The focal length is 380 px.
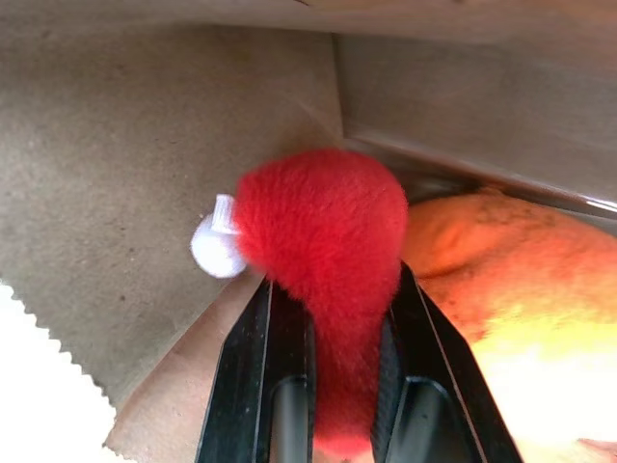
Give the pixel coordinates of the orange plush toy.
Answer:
(501, 280)

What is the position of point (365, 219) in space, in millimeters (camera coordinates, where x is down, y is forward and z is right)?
(-2, 68, 11)

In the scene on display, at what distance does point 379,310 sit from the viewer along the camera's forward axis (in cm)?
6.8

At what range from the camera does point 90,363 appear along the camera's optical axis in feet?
0.232

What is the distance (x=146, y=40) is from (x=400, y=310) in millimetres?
64

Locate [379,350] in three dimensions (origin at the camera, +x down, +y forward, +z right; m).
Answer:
(0.022, 0.069, 0.014)

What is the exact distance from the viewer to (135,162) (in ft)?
0.213

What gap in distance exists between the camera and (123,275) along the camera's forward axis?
7.1 centimetres

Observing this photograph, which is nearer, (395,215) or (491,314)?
(395,215)

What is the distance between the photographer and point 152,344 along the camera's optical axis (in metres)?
0.076

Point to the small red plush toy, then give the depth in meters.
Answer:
(323, 232), 0.066 meters

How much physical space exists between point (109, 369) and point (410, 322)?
0.191 feet

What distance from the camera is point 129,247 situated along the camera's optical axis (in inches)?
2.79

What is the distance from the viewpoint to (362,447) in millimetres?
71

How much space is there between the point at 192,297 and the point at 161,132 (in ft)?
0.111

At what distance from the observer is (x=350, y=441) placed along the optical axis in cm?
7.0

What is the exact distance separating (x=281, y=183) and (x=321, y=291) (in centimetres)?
2.1

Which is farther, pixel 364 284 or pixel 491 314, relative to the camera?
pixel 491 314

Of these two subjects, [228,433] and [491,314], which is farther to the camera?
[491,314]
